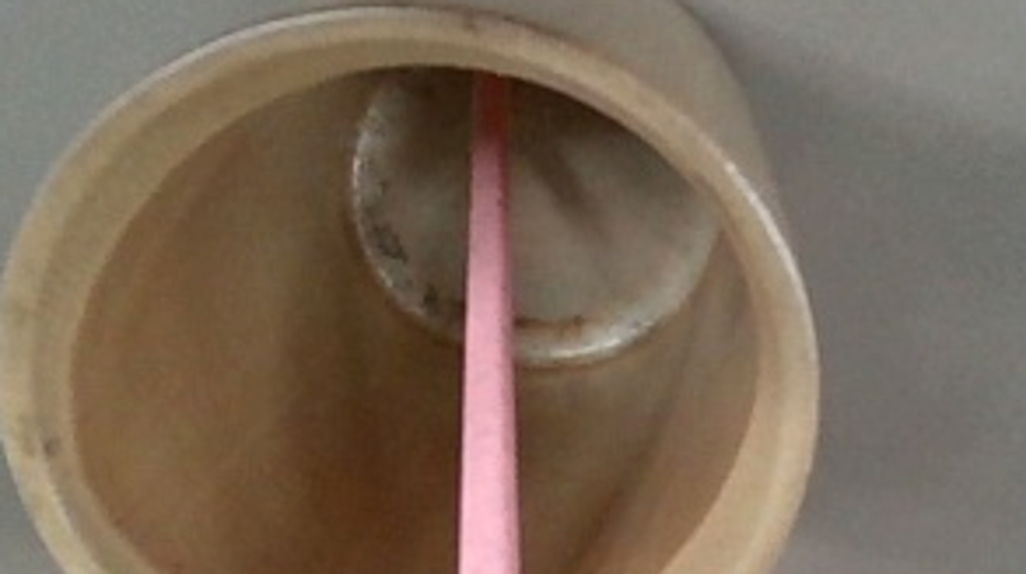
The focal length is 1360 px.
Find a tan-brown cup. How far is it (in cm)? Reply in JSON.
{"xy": [229, 295], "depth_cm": 18.3}
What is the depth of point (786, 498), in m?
0.140
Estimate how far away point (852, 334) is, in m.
0.262
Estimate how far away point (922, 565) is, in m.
0.281
